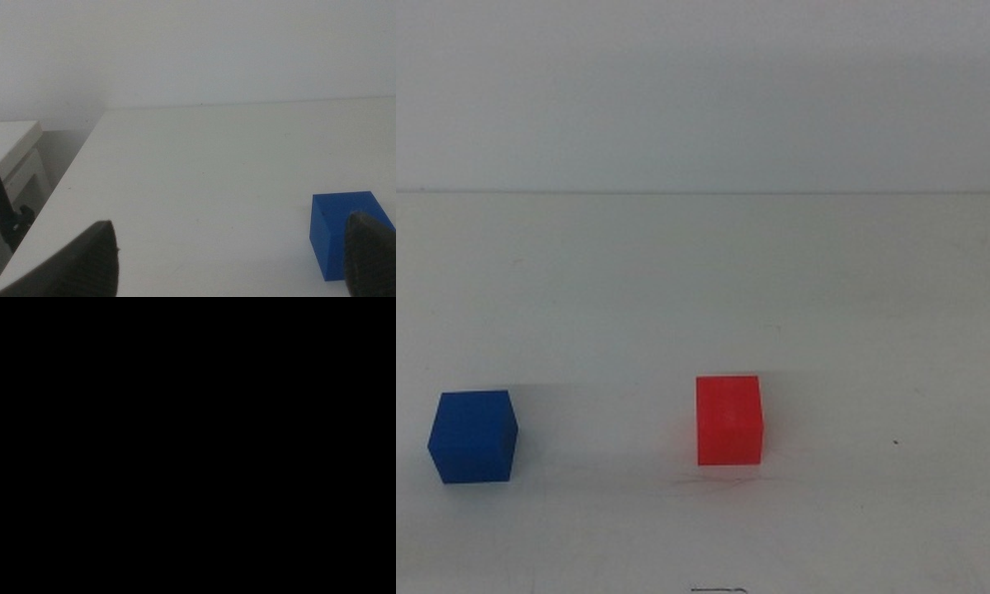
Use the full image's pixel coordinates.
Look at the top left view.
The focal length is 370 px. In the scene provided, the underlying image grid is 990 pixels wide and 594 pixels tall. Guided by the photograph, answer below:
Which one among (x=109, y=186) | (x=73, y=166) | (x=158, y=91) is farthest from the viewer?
(x=158, y=91)

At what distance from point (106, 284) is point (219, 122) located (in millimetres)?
489

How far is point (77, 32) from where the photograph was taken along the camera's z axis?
0.603 m

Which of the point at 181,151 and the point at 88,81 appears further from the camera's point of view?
the point at 88,81

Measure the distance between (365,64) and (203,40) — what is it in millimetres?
264

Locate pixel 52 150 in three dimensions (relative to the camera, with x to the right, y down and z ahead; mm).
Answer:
(-269, 4, 718)

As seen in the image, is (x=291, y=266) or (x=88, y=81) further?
(x=88, y=81)

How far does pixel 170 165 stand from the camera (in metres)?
0.488

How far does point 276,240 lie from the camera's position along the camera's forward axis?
13.68 inches

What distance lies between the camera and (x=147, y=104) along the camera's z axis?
0.655m

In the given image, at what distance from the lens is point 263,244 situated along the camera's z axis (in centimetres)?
34.5

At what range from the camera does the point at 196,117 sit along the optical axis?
61.1 cm

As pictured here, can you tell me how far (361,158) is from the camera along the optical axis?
0.455m

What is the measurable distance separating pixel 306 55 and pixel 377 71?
12.2cm

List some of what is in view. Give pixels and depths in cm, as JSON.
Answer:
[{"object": "blue cube", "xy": [334, 221], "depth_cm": 28.3}]

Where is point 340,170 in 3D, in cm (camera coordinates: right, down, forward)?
(17.1, 2.6, 43.8)

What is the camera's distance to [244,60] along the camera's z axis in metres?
0.602

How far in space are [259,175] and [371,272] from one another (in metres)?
0.350
